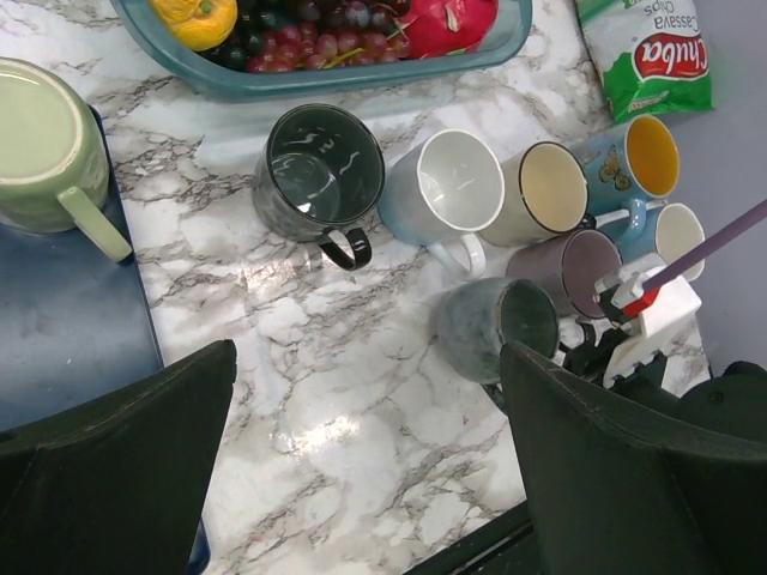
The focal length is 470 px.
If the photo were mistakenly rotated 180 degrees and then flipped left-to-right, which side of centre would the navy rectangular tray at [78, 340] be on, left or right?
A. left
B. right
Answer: A. left
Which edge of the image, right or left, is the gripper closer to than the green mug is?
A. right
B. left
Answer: A. right
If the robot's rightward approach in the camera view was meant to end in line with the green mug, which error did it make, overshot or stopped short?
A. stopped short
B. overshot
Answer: B. overshot
